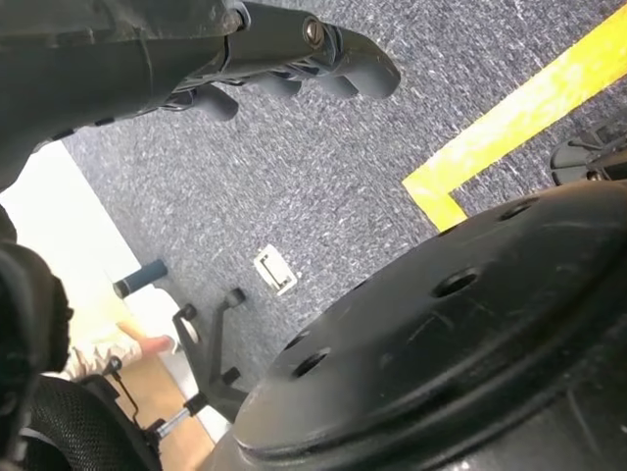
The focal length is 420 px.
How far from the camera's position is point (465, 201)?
44.0 cm

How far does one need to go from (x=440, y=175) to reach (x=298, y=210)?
161 mm

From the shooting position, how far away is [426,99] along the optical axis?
0.421 meters

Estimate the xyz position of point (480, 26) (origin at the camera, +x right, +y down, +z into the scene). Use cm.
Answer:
(15.2, -19.0, 38.6)

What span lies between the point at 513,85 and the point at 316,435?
1.334 ft

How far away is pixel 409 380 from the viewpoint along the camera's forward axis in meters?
0.063

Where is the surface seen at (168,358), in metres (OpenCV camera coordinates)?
(-0.202, 0.170, 0.577)

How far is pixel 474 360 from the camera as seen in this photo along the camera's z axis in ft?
0.195

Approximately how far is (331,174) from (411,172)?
0.086 m

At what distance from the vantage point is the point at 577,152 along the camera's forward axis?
0.376 meters

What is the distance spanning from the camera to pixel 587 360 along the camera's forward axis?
0.173ft

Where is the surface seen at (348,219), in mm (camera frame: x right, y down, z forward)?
(38, -18, 474)

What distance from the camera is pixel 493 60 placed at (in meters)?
0.390

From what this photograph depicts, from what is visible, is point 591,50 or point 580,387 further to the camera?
point 591,50

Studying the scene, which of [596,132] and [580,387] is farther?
[596,132]

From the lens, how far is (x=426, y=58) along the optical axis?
411 mm

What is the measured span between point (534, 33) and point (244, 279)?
0.409 meters

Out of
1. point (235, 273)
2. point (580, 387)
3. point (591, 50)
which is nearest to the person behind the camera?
point (580, 387)

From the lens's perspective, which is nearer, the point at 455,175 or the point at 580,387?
the point at 580,387

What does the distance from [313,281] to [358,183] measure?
0.434 ft

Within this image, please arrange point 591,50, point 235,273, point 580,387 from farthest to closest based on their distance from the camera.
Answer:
1. point 235,273
2. point 591,50
3. point 580,387

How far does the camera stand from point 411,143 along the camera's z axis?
0.435 metres

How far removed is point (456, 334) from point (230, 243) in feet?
1.631
